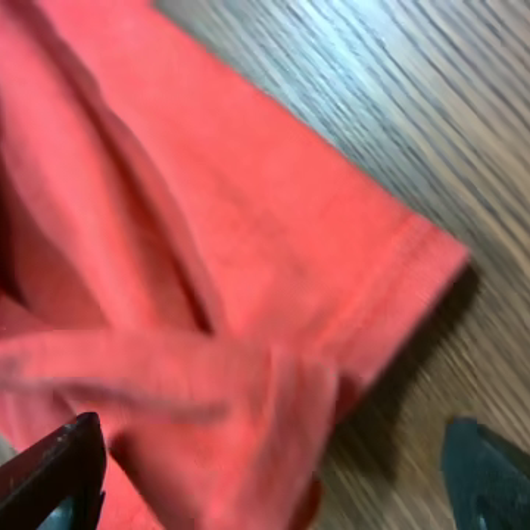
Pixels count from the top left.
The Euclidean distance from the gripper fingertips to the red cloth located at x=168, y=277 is 5 centimetres.
